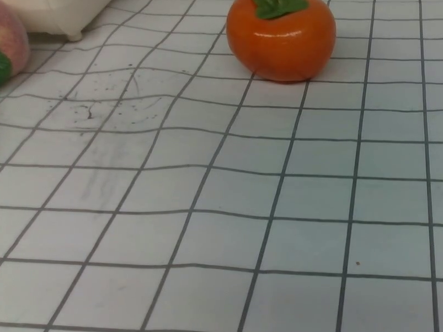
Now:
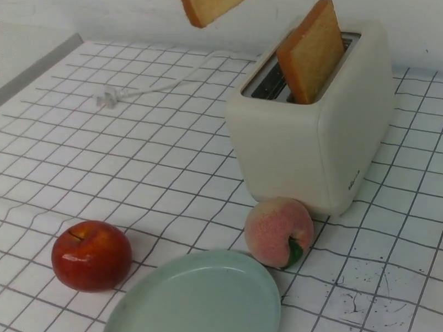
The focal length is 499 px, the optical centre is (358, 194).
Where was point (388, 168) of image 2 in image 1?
[147, 1]
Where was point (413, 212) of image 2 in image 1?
[178, 29]
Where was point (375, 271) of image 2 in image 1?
[121, 78]
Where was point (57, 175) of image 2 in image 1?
out of view
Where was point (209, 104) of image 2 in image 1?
out of view
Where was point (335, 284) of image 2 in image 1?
[64, 99]
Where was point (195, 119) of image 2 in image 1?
out of view
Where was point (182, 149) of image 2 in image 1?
out of view
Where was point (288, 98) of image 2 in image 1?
out of view
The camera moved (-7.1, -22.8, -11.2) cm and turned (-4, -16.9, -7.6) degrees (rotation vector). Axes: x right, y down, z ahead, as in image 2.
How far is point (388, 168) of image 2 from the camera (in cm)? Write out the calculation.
In image 1: (147, 1)
Lens distortion: small
Without the rotation = (147, 1) rotated by (4, 16.9, 7.6) degrees = (329, -41)
Shift in y = -41 - 168 = -209 px
Pixels from centre = -41 - 194 = -235 px
Depth = (focal length × move down - pixels from centre × move ahead) / shift = (499 × (-22.8) - (-235) × (-11.2)) / (-209) = (-11377.2 - 2632) / (-209) = -14009.2 / (-209) = 67.0 cm
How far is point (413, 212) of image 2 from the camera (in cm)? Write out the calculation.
In image 1: (178, 29)
Lens distortion: small
Without the rotation = (178, 29) rotated by (4, 16.9, 7.6) degrees = (354, -13)
Shift in y = -13 - 212 = -225 px
Pixels from centre = -13 - 194 = -207 px
Depth = (focal length × move down - pixels from centre × move ahead) / shift = (499 × (-22.8) - (-207) × (-11.2)) / (-225) = (-11377.2 - 2318.4) / (-225) = -13695.6 / (-225) = 60.9 cm
